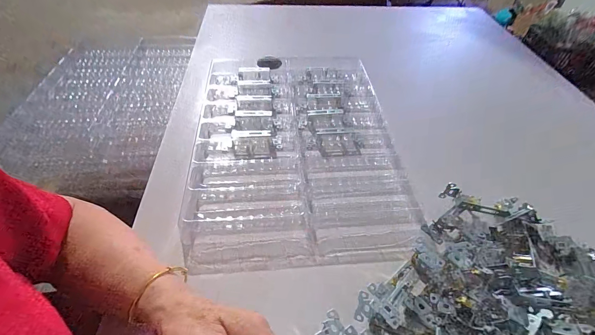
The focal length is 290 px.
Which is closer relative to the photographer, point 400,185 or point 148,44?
point 400,185

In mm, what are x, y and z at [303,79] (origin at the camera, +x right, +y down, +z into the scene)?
(15, -204, 679)

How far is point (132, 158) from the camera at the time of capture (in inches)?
24.63

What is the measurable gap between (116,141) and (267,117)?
0.344 metres

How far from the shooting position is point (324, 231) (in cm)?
41.8

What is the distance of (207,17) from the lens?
3.495 feet

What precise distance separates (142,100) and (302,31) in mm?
690

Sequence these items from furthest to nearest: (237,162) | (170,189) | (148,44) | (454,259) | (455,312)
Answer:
1. (148,44)
2. (170,189)
3. (237,162)
4. (454,259)
5. (455,312)

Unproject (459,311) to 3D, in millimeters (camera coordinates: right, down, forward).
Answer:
(180, 159, 325)

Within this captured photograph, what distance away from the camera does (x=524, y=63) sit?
979mm

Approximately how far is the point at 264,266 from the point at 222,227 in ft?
0.275

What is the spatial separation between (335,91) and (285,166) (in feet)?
0.811

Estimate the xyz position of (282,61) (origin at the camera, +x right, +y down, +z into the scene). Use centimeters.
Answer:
(-3.6, -26.1, 72.4)

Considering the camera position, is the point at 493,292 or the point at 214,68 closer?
the point at 493,292

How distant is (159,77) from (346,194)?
2.067 ft

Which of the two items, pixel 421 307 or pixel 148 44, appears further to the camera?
pixel 148 44

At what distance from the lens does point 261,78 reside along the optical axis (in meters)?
0.647

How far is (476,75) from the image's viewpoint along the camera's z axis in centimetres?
102.4

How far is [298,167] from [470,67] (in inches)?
33.68

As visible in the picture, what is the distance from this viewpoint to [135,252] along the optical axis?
1.060 feet

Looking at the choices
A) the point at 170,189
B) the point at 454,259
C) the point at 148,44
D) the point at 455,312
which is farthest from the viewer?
the point at 148,44

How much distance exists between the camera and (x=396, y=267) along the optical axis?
382 mm

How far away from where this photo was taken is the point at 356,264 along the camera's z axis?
0.385m
